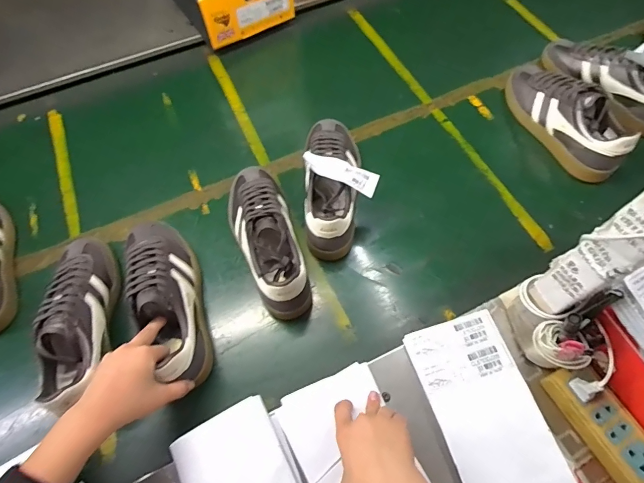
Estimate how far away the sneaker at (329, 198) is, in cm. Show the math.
Opposite edges: (333, 119), (331, 261)
Actual span parallel to the image plane ≈ 23.4 cm
Apparent span = √((333 - 331)² + (261 - 119)²) = 142 px
Focal length ≈ 390 px
Depth = focal length · actual span / apparent span = 390 · 23.4 / 142 = 64.3 cm
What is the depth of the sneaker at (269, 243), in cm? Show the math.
Opposite edges: (243, 168), (293, 319)
Actual span parallel to the image plane ≈ 24.3 cm
Apparent span = √((293 - 243)² + (319 - 168)²) = 159 px
Depth = focal length · actual span / apparent span = 390 · 24.3 / 159 = 59.6 cm
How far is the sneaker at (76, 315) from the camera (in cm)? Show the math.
Opposite edges: (92, 239), (58, 416)
Actual span parallel to the image plane ≈ 25.2 cm
Apparent span = √((92 - 58)² + (416 - 239)²) = 180 px
Depth = focal length · actual span / apparent span = 390 · 25.2 / 180 = 54.6 cm
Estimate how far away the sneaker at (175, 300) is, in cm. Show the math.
Opposite edges: (154, 222), (181, 380)
Actual span parallel to the image plane ≈ 22.6 cm
Apparent span = √((181 - 154)² + (380 - 222)²) = 160 px
Depth = focal length · actual span / apparent span = 390 · 22.6 / 160 = 55.1 cm
